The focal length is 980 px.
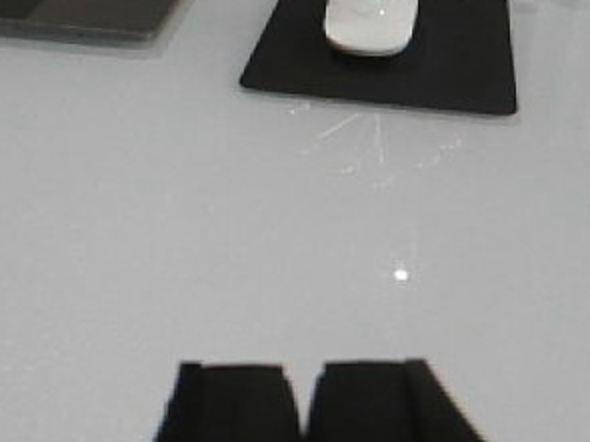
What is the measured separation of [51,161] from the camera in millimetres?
493

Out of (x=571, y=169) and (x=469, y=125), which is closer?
(x=571, y=169)

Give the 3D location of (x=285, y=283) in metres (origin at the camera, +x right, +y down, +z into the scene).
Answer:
(-0.004, 0.026, 0.415)

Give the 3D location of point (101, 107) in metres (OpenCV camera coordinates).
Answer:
(-0.108, -0.064, 0.546)

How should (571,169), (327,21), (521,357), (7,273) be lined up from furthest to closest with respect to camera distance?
1. (327,21)
2. (571,169)
3. (7,273)
4. (521,357)

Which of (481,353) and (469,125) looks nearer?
(481,353)

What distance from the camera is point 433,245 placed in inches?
17.52

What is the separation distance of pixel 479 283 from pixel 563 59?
0.869 ft

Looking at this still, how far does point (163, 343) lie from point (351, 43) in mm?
280

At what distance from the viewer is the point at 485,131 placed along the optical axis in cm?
54.3

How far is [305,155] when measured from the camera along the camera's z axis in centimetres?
51.1

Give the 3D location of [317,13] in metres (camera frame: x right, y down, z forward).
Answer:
(0.015, -0.145, 0.679)

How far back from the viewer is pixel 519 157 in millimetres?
520

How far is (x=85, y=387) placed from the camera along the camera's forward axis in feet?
1.174

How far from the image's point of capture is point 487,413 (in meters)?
0.357

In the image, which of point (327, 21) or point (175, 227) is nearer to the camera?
point (175, 227)

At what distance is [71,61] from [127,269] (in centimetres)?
22.2

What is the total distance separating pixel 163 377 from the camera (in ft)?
1.194

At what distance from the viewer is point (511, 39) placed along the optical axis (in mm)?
657

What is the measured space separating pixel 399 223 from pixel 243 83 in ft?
0.533

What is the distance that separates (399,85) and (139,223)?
0.206 metres

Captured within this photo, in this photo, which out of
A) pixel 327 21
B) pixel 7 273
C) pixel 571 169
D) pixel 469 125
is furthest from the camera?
pixel 327 21

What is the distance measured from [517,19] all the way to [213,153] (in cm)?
29.2
